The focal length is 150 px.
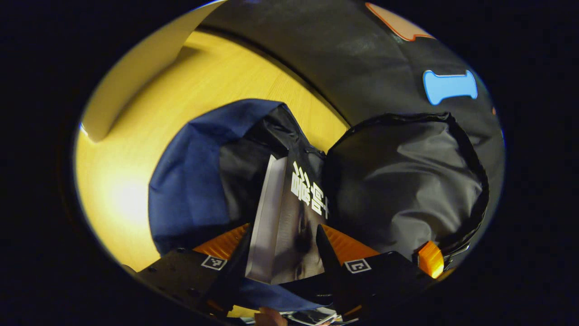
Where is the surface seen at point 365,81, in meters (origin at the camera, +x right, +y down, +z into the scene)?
(0.205, -0.268, 0.308)

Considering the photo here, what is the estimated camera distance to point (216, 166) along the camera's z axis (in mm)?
169

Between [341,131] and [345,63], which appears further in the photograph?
[341,131]

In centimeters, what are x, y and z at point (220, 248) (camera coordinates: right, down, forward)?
(-5.1, 6.6, 7.8)

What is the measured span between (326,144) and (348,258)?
1.280ft

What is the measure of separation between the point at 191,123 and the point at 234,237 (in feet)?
0.47

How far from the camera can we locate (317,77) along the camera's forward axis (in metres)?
0.36

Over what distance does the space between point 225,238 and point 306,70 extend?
0.46m

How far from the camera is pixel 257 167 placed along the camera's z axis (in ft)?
0.67

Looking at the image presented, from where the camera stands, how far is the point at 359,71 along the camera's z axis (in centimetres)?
28.2

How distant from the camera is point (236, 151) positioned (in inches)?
7.46

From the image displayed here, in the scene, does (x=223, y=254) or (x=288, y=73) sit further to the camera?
(x=288, y=73)

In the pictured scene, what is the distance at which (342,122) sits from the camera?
0.54 meters

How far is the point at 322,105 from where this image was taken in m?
0.46

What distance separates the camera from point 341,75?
32.1cm

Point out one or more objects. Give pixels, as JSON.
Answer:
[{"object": "wooden table", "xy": [135, 181]}, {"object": "book", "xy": [284, 226]}]

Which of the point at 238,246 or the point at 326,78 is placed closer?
the point at 238,246

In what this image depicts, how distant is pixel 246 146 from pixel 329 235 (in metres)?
0.17
